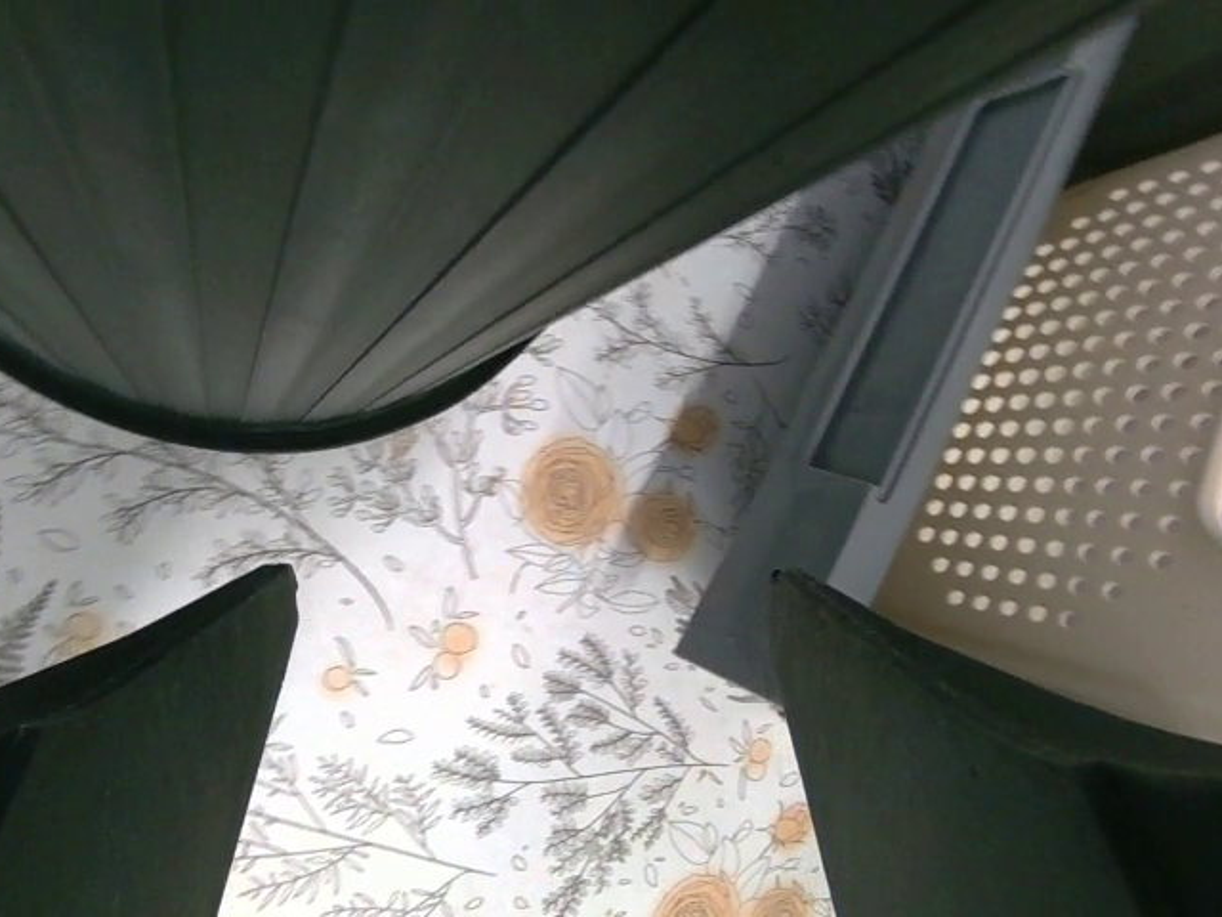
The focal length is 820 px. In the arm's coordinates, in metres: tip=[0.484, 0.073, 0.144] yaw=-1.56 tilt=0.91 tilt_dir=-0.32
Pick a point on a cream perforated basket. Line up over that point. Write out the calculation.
Cream perforated basket: at (1121, 562)
Where the gripper would land: (383, 514)
Offset right in the picture ≈ 0.185 m
Offset up in the picture ≈ -0.011 m
Picture right, in the arm's axes = (cos(yaw), sin(yaw)) = (cos(-1.56), sin(-1.56)) = (0.011, -1.000)
Picture up, in the arm's axes = (-sin(yaw), cos(yaw)) = (1.000, 0.011)
Move = offset right × picture right + offset up × picture up = 0.185 × (0.011, -1.000) + (-0.011) × (1.000, 0.011) = (-0.009, -0.185) m
Goal = tip + move = (0.484, 0.073) + (-0.009, -0.185) = (0.475, -0.112) m
Length of the move = √((-0.009)² + (-0.185)²) = 0.185 m
Already lined up (within 0.02 m)? 0.185 ≥ 0.02, so no
